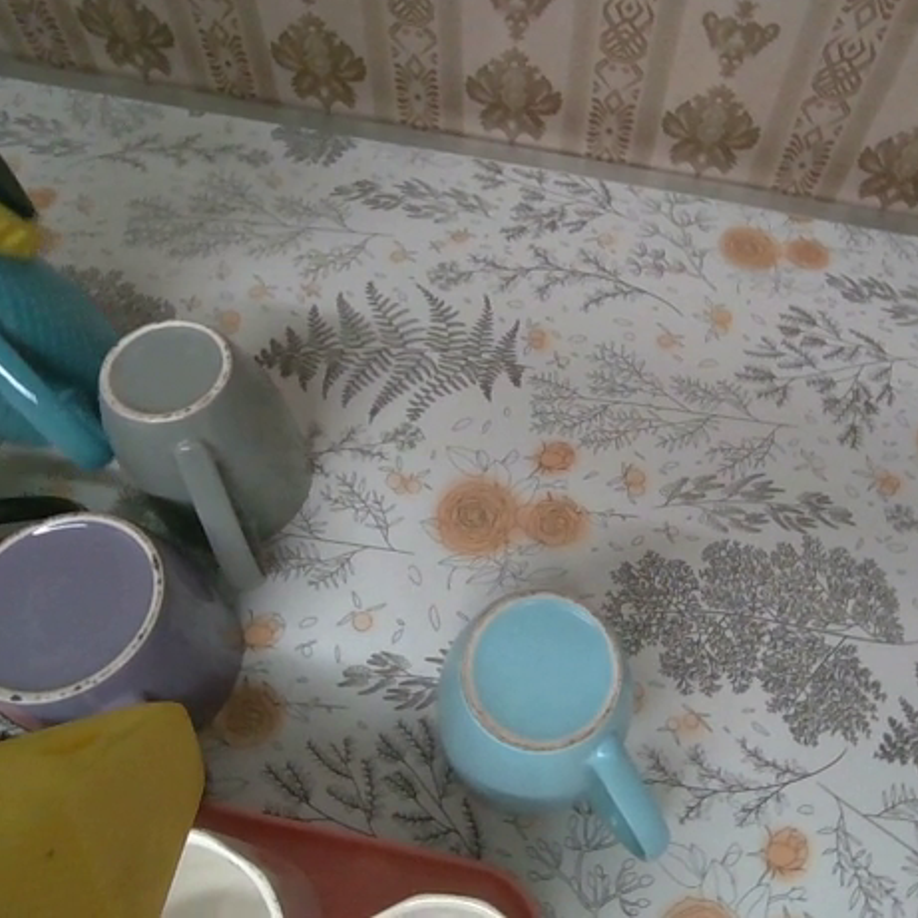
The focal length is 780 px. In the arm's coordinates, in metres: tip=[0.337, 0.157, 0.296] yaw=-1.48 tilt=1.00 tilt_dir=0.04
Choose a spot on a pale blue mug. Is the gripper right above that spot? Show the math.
Pale blue mug: pixel (528, 695)
Where the gripper would land: (523, 871)
Gap right in the image ≈ -0.002 m
Gap up in the image ≈ 0.048 m
Image right, in the arm's axes = (cos(yaw), sin(yaw)) = (cos(-1.48), sin(-1.48)) = (0.091, -0.996)
Image up, in the arm's axes = (-sin(yaw), cos(yaw)) = (0.996, 0.091)
Move = gap right × image right + gap up × image up = -0.002 × (0.091, -0.996) + 0.048 × (0.996, 0.091) = (0.048, 0.006) m
New position = tip + move = (0.337, 0.157) + (0.048, 0.006) = (0.385, 0.163) m
Distance to move = √(0.048² + 0.006²) = 0.048 m
Lined up (within 0.02 m)? 0.048 ≥ 0.02, so no
